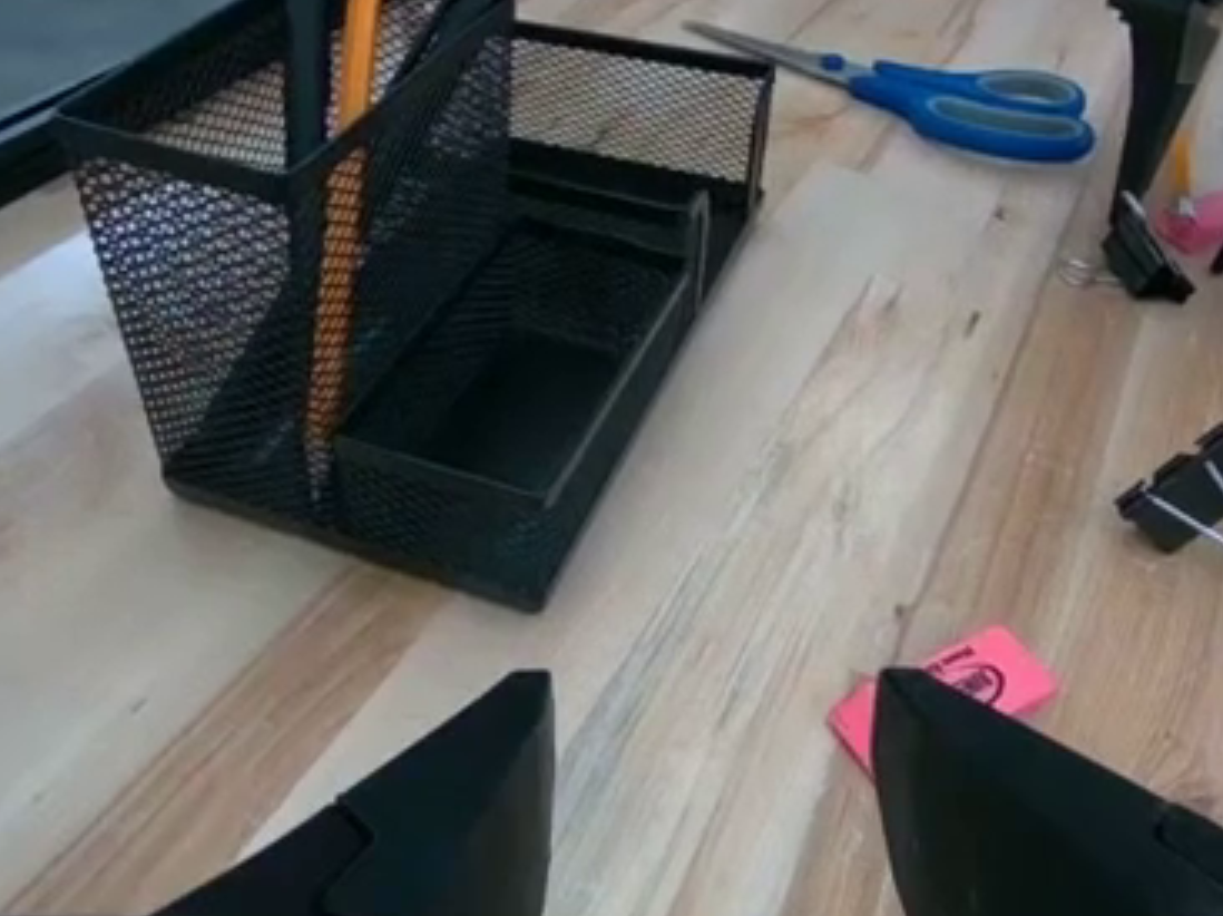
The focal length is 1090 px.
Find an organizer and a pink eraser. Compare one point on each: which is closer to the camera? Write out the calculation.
Organizer: pixel (553, 152), depth ≈ 39.5 cm
Pink eraser: pixel (990, 663), depth ≈ 24.6 cm
Comparison: 24.6 < 39.5
Closer: pink eraser
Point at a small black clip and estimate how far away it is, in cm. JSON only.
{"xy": [1204, 486], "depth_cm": 27.0}
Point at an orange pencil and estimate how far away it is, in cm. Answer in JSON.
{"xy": [315, 439], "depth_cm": 24.3}
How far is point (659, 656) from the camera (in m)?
0.250
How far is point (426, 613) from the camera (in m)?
0.255
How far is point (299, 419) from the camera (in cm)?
24.1
